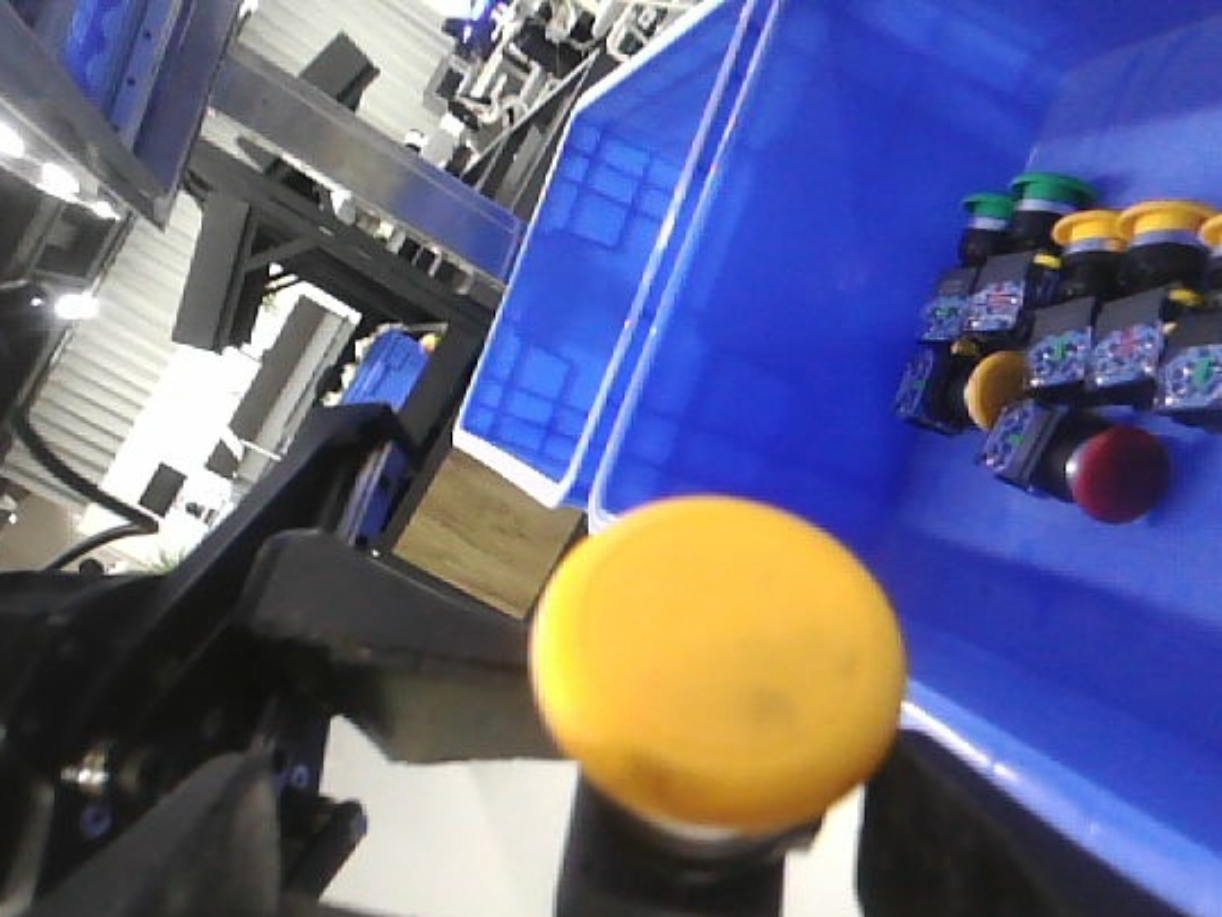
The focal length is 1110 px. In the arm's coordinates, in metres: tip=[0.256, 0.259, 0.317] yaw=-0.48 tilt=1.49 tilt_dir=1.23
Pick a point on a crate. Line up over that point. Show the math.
Crate: pixel (1091, 657)
Going straight down, the gripper lands at: (685, 872)
Offset right in the picture ≈ -0.045 m (as if seen from straight overhead; perspective puts the point's pixel right of the landing spot)
Offset up in the picture ≈ 0.265 m
Picture right, in the arm's axes = (cos(yaw), sin(yaw)) = (cos(-0.48), sin(-0.48)) = (0.887, -0.462)
Picture up, in the arm's axes = (-sin(yaw), cos(yaw)) = (0.462, 0.887)
Move = offset right * picture right + offset up * picture up = -0.045 * (0.887, -0.462) + 0.265 * (0.462, 0.887) = (0.083, 0.256) m
Target = tip + move = (0.256, 0.259) + (0.083, 0.256) = (0.339, 0.515) m
Distance to move = sqrt(0.083^2 + 0.256^2) = 0.269 m
Lined up before moving (within 0.02 m)? 0.269 >= 0.02, so no
